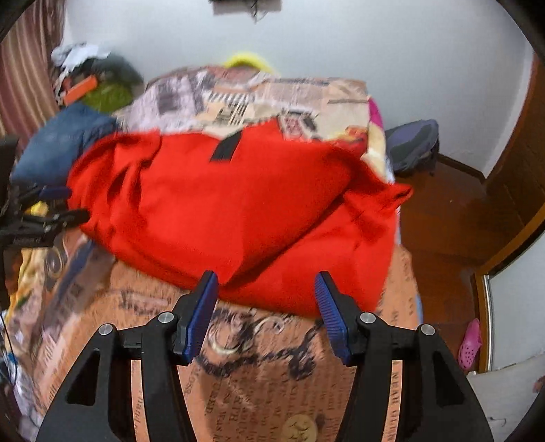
Q1. Where in the image can you see a dark backpack? If it isn't there, say "unknown".
A1. (x=413, y=147)

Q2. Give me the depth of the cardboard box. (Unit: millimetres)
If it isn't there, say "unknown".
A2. unknown

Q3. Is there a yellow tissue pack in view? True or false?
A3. False

